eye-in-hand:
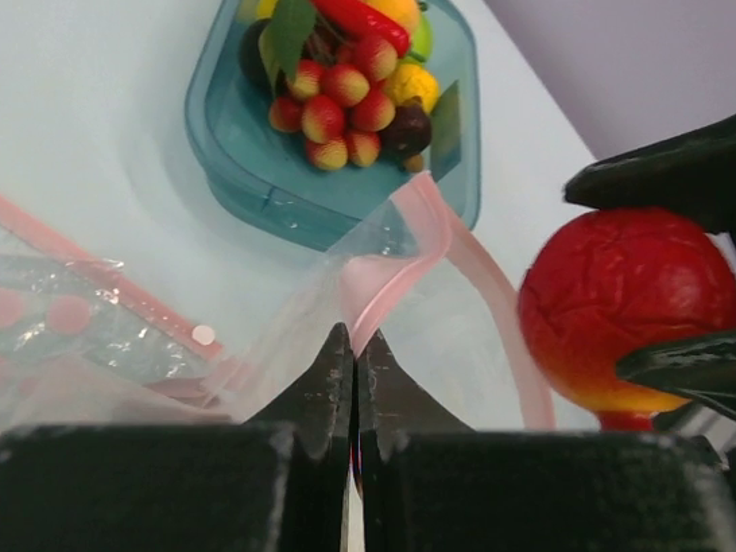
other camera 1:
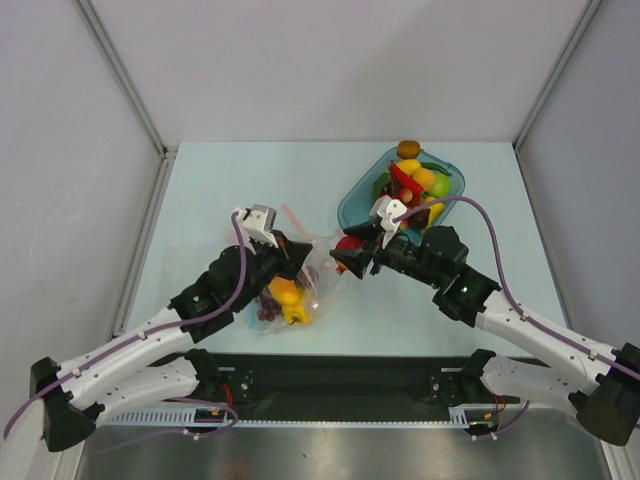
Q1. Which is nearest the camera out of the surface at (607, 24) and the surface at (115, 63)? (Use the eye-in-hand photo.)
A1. The surface at (115, 63)

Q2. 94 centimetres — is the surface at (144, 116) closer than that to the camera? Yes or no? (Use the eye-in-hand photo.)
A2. Yes

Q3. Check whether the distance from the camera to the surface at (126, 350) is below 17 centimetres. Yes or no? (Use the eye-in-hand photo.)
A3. No

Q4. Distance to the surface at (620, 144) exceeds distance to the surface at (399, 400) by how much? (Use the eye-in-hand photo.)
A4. 63.8 centimetres

